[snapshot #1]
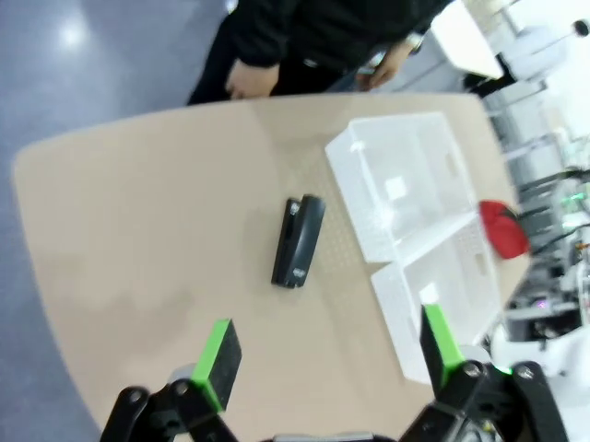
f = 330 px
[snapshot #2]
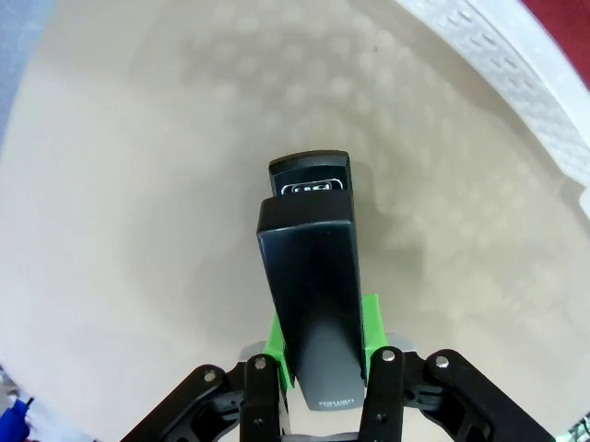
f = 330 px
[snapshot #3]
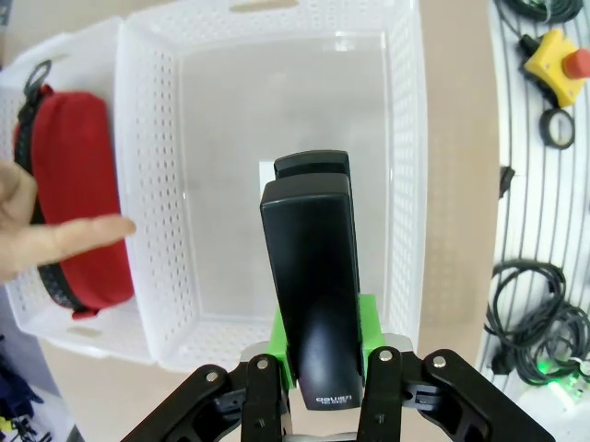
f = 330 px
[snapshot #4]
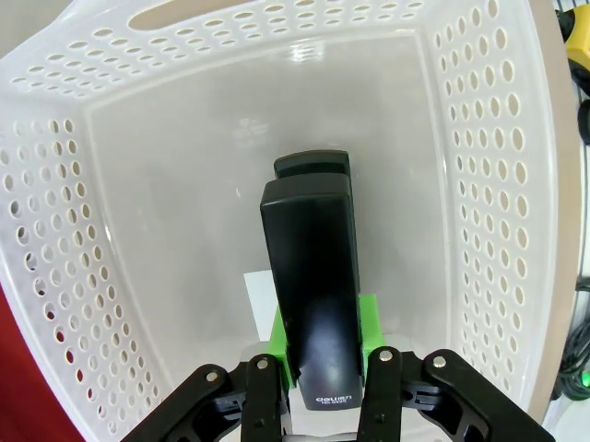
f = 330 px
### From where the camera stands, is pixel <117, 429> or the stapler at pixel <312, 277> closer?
stapler at pixel <312, 277>

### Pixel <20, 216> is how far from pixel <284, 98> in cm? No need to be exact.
13

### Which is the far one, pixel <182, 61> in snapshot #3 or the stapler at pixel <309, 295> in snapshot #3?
pixel <182, 61> in snapshot #3

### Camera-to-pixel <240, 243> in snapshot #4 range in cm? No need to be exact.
17

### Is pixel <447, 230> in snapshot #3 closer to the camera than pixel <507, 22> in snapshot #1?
yes

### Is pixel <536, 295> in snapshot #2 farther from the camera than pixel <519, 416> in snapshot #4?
yes

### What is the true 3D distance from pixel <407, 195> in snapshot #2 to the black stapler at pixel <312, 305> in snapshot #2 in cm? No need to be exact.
8

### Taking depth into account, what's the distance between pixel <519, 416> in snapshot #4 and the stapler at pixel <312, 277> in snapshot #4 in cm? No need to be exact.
8

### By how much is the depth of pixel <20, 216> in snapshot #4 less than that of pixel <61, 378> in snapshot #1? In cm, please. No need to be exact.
77

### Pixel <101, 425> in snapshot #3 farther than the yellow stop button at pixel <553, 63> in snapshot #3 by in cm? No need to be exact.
12

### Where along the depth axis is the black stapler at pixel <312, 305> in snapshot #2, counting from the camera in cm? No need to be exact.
11

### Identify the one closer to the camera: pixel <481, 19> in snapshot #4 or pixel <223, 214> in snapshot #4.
pixel <481, 19> in snapshot #4

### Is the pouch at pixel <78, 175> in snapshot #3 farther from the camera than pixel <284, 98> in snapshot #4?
yes

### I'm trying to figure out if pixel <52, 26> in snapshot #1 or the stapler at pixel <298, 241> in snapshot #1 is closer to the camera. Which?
stapler at pixel <298, 241> in snapshot #1

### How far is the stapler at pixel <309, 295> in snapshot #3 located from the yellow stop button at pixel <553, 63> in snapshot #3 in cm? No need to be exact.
43

